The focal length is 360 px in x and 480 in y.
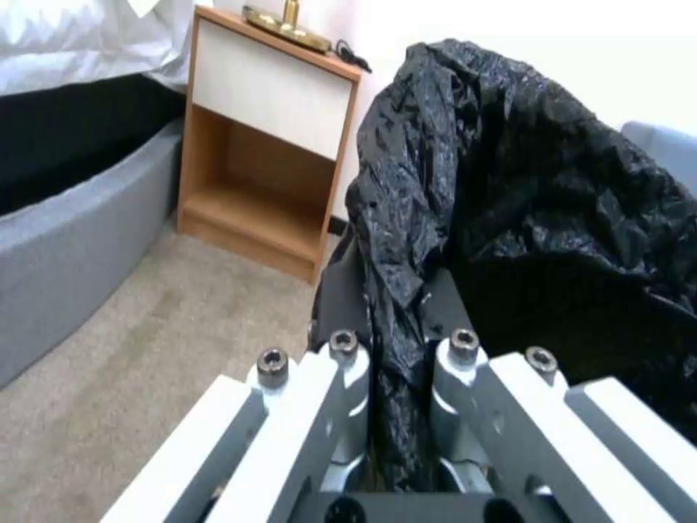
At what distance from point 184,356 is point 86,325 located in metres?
0.183

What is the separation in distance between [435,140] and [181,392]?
62.8 cm

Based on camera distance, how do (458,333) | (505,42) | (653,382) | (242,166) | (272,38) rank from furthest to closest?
(242,166) → (505,42) → (272,38) → (653,382) → (458,333)

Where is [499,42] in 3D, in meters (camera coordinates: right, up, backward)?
(0.464, 0.500, -1.074)

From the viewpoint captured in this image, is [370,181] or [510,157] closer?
[370,181]

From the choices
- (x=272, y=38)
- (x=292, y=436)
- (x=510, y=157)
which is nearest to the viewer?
(x=292, y=436)

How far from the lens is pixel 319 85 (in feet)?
2.736

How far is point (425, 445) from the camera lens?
0.308 ft

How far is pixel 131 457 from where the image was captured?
0.518 meters

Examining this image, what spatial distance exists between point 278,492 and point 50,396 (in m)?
0.671

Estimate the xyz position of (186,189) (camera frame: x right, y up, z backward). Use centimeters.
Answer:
(-43.2, 14.4, -94.6)

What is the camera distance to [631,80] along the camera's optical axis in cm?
107.6

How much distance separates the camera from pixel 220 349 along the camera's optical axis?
0.725m

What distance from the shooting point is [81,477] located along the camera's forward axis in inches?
18.85

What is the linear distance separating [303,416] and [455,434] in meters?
0.042

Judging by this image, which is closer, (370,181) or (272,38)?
(370,181)

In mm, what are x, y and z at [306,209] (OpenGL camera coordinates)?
(-139, 128, -1181)

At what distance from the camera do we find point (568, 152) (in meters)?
0.170

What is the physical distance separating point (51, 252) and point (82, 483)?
26.6 centimetres

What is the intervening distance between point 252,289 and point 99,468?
1.491 feet

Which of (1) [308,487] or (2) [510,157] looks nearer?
(1) [308,487]

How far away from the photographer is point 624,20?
1.029m

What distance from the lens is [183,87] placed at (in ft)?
2.969
